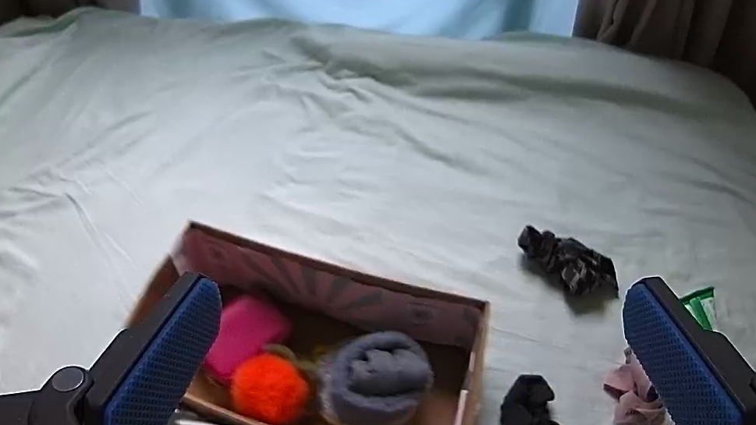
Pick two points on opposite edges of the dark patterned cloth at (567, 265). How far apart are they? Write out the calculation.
True span: about 6.3 cm
Endpoints: (556, 286), (581, 241)
Apparent span = sqrt((581 - 556)^2 + (286 - 241)^2) = 51 px
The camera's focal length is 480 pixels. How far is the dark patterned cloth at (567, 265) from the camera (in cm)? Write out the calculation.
Distance = focal length * true span / apparent span = 480 * 6.3 / 51 = 59.3 cm
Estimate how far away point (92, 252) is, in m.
0.576
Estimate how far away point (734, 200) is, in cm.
62.7
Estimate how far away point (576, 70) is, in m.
0.810
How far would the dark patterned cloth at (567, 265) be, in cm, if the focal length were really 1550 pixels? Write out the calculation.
Distance = focal length * true span / apparent span = 1550 * 6.3 / 51 = 191.5 cm
